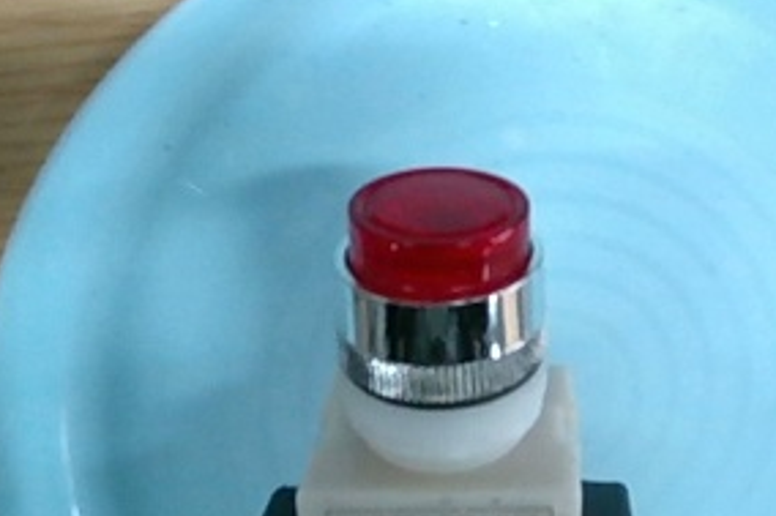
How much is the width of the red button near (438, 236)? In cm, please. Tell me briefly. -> Width-wise, the red button near (438, 236) comes in at 2 centimeters.
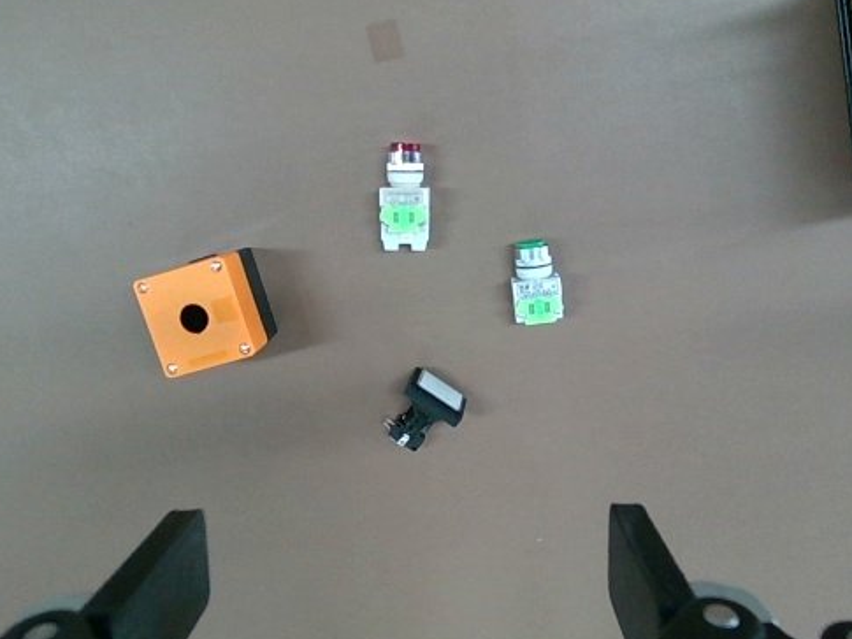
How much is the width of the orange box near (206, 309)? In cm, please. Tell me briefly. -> Width-wise, the orange box near (206, 309) comes in at 9 centimeters.
